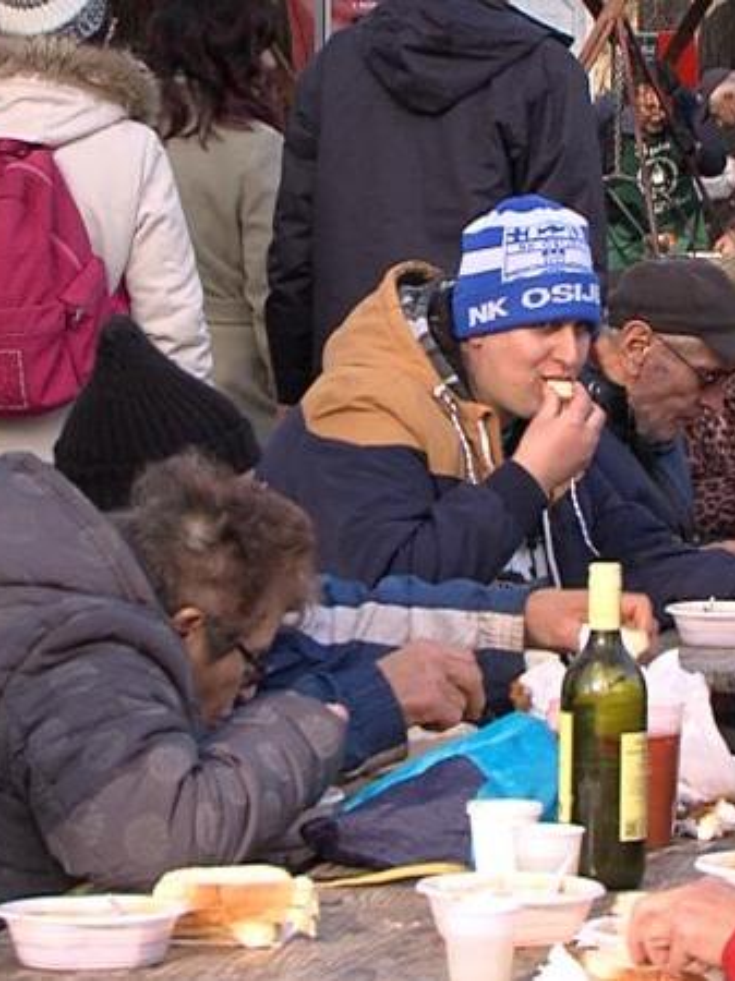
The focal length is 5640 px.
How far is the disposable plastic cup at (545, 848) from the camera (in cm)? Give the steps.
Endpoints: (516, 848), (582, 848)
True span ≈ 8.2 cm
Apparent span = 582 − 516 = 66 px
Depth = focal length × true span ÷ apparent span = 5640 × 8.2 ÷ 66 = 700.7 cm
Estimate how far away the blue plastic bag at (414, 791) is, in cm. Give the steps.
Endpoints: (313, 857), (555, 735)
True span ≈ 36.7 cm
Apparent span = √((555 − 313)² + (857 − 735)²) = 271 px
Depth = focal length × true span ÷ apparent span = 5640 × 36.7 ÷ 271 = 763.8 cm
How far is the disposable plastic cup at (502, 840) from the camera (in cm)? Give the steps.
Endpoints: (466, 810), (543, 810)
True span ≈ 9.5 cm
Apparent span = 543 − 466 = 77 px
Depth = focal length × true span ÷ apparent span = 5640 × 9.5 ÷ 77 = 695.8 cm
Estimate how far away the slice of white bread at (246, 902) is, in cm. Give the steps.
Endpoints: (152, 894), (318, 894)
True span ≈ 19.2 cm
Apparent span = 318 − 152 = 166 px
Depth = focal length × true span ÷ apparent span = 5640 × 19.2 ÷ 166 = 652.3 cm
